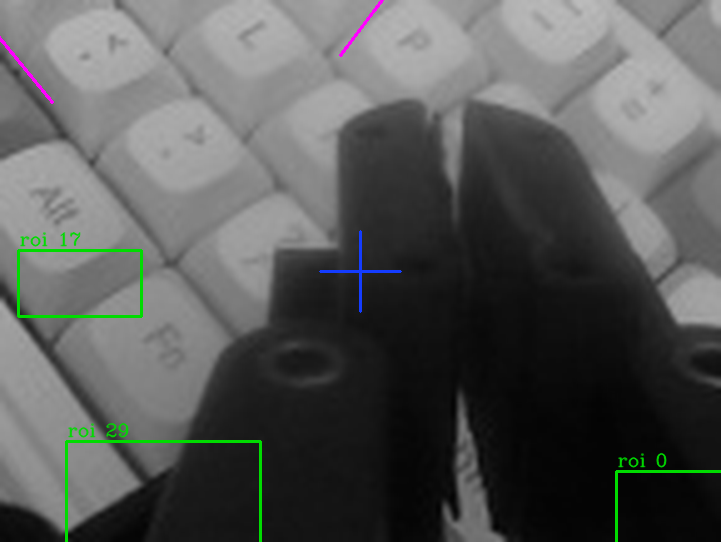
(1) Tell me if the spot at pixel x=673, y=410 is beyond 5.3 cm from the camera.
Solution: yes
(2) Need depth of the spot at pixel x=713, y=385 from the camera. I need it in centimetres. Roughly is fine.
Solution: Maybe 7 cm.
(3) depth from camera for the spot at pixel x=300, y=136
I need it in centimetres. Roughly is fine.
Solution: The spot at pixel x=300, y=136 sits about 14 cm away.
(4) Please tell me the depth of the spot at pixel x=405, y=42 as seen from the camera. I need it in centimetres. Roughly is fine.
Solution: 15 cm, roughly.
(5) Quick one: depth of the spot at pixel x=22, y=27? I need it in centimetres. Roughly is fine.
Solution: Roughly 15 cm.
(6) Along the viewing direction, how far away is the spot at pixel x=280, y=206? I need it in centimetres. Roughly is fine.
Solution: 14 cm, roughly.
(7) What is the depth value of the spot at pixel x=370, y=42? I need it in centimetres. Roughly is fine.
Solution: The camera is 15 cm from the spot at pixel x=370, y=42.
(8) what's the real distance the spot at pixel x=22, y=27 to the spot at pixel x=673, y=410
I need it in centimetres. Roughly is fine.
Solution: Roughly 11 cm.
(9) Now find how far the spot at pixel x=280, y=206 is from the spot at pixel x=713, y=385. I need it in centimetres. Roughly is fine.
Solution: Somewhere around 8 cm.
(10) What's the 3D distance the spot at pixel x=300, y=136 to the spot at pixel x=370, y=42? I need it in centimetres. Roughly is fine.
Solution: Roughly 2 cm.
